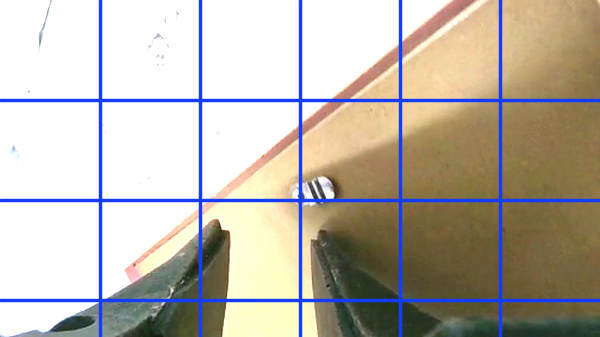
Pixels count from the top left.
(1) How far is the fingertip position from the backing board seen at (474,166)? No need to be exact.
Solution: The distance separating the backing board seen at (474,166) from the fingertips is 7 centimetres.
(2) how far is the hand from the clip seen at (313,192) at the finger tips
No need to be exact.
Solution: Right now, the clip seen at (313,192) is 2 centimetres from the gripper tips.
